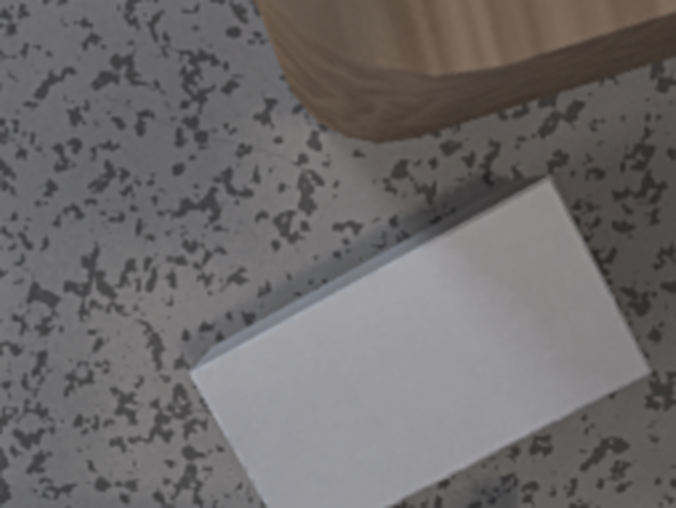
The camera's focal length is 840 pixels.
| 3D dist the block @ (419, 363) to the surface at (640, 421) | 48 millimetres |
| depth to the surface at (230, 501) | 143 millimetres |
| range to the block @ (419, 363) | 119 millimetres |
